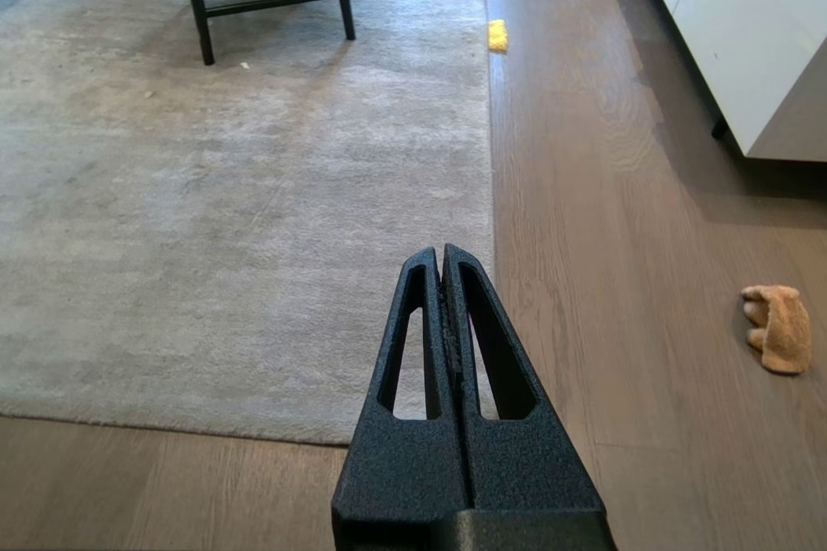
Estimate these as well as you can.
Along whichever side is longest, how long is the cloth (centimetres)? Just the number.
14.1

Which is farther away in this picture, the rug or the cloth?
rug

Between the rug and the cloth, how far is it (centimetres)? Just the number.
101.8

